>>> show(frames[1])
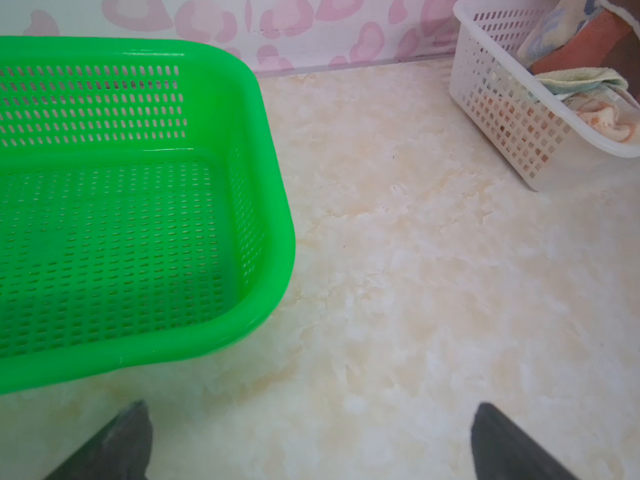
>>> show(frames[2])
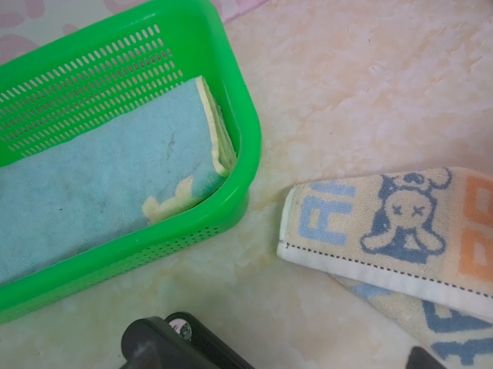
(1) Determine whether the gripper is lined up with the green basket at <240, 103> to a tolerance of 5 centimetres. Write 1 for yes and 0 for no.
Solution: 0
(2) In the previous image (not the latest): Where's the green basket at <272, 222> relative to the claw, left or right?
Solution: That's left.
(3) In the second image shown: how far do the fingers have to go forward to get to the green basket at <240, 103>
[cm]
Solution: The green basket at <240, 103>: 15.1 centimetres.
